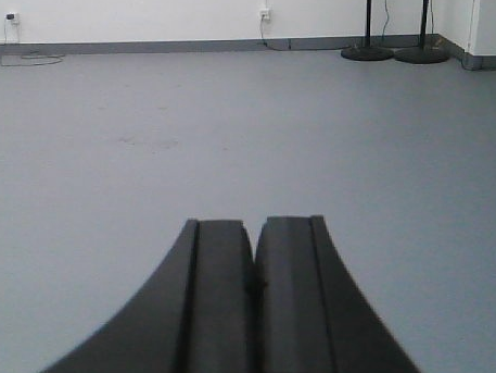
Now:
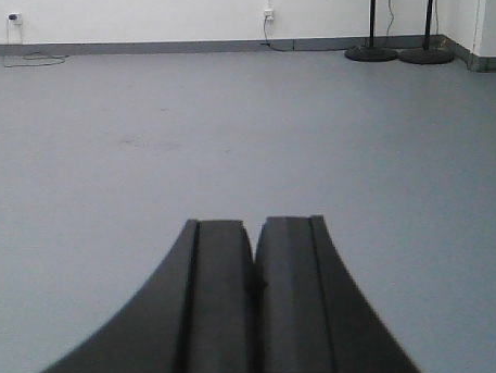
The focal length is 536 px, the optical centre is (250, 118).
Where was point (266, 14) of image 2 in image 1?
[263, 13]
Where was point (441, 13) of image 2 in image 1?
[436, 12]
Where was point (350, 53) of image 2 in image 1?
[345, 53]
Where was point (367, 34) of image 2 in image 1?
[363, 33]
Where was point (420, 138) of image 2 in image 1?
[416, 136]
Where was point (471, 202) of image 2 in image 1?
[466, 199]
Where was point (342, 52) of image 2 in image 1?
[338, 52]
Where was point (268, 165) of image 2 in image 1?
[266, 163]
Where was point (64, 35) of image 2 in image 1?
[61, 34]
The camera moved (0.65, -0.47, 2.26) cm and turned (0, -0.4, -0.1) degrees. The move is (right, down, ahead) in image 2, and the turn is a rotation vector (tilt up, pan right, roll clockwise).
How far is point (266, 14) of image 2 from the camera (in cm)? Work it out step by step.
In image 1: (263, 13)
Lens distortion: small
Corrected for the turn = (263, 13) rotated by (0, 0.4, 0.1) degrees = (267, 13)
Shift in x = 267 − 266 = 1 px, too small to triangulate
Estimated depth ≈ 419.8 cm
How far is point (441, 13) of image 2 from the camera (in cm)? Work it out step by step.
In image 1: (436, 12)
Lens distortion: small
Corrected for the turn = (436, 12) rotated by (0, 0.4, 0.1) degrees = (440, 12)
Shift in x = 440 − 441 = -1 px, too small to triangulate
Estimated depth ≈ 406.6 cm
